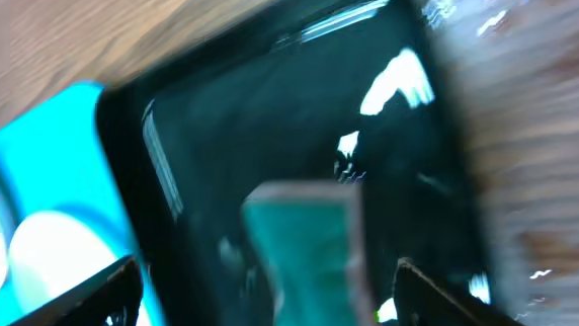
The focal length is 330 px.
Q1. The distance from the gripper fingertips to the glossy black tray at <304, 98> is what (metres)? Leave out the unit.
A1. 0.103

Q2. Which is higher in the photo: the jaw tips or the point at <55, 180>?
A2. the point at <55, 180>

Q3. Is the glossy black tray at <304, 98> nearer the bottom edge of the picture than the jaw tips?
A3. no

